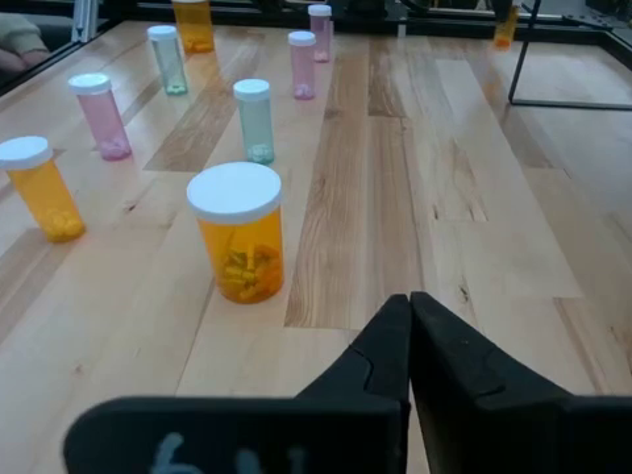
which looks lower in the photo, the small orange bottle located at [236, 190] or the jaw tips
the jaw tips

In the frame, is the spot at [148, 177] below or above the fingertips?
above

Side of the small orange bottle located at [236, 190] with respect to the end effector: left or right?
left

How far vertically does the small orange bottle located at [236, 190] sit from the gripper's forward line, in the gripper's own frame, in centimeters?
0.5 up

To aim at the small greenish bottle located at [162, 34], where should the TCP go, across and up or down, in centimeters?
20.8 left and 9.6 up

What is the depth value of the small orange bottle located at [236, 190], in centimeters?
20.6

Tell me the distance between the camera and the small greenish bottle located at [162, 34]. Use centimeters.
40.0

